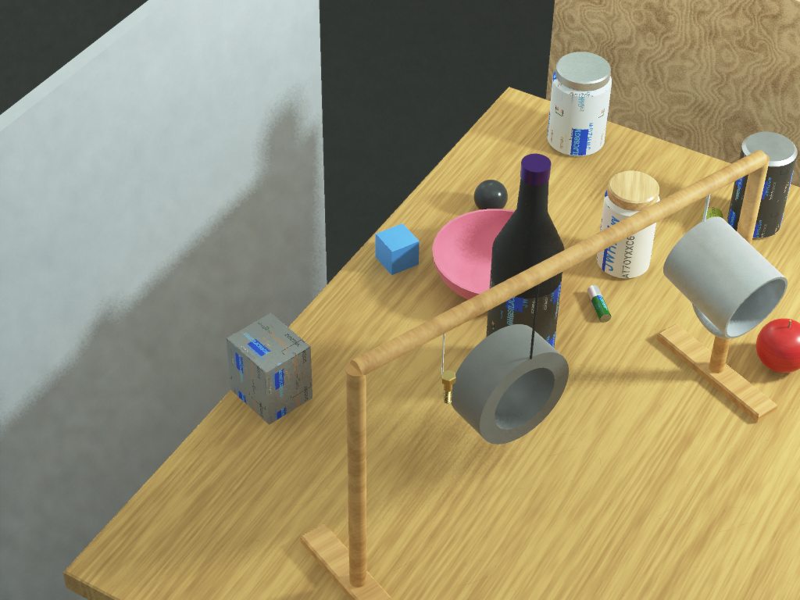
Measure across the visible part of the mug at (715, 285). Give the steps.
Real size ≈ 8.4 cm
Edges: (693, 308), (753, 248)
Apparent size = √((753 − 693)² + (308 − 248)²) = 85 px
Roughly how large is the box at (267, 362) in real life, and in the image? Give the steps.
Real size ≈ 10.5 cm
Edges: (246, 327), (295, 408)
Apparent size = √((295 − 246)² + (408 − 327)²) = 95 px
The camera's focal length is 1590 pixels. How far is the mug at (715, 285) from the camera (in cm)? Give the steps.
Distance from the camera = focal length × real size / apparent size = 1590 × 8.4 / 85 = 157.1 cm
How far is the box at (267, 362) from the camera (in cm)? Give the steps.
Distance from the camera = focal length × real size / apparent size = 1590 × 10.5 / 95 = 175.7 cm
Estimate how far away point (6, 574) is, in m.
2.118
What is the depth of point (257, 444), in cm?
171.8
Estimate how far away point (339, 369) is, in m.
1.802
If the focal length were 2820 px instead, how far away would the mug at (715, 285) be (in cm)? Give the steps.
Distance from the camera = focal length × real size / apparent size = 2820 × 8.4 / 85 = 278.7 cm
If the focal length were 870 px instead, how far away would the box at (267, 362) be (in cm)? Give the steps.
Distance from the camera = focal length × real size / apparent size = 870 × 10.5 / 95 = 96.2 cm
